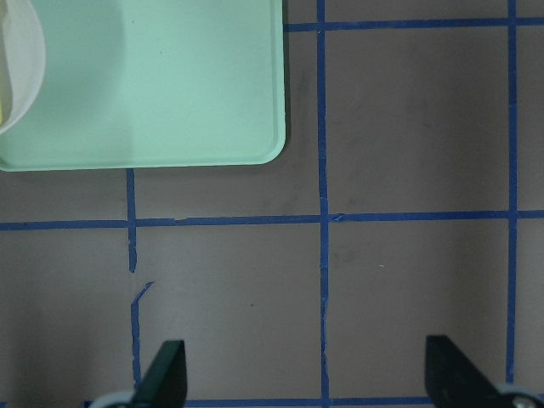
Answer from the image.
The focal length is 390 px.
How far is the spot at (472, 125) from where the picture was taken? Approximately 492 mm.
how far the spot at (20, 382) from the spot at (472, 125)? Approximately 670 mm.
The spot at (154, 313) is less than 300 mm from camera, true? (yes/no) No.
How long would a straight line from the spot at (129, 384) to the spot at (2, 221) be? Approximately 266 mm.
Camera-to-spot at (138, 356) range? Approximately 513 mm.
